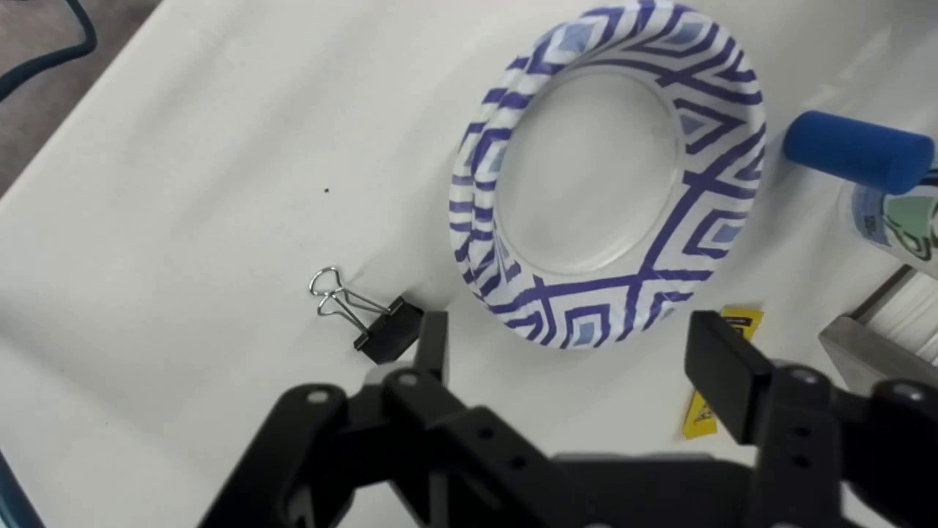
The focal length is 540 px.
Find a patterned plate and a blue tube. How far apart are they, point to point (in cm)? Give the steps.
Patterned plate: pixel (593, 171), depth ~ 26.6 cm
Blue tube: pixel (854, 150), depth ~ 26.4 cm
Gap in the image plane ~ 12.8 cm
Depth gap = 26.6 - 26.4 = 0.2 cm
Total distance = sqrt(gap in the image plane**2 + depth gap**2) = sqrt(12.8**2 + 0.2**2) = 12.8 cm
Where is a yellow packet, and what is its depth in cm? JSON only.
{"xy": [701, 421], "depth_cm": 39.9}
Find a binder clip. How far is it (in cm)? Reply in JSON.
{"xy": [390, 331], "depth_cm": 25.7}
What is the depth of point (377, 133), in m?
0.223
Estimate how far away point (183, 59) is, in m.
0.188
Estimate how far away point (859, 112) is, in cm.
31.2
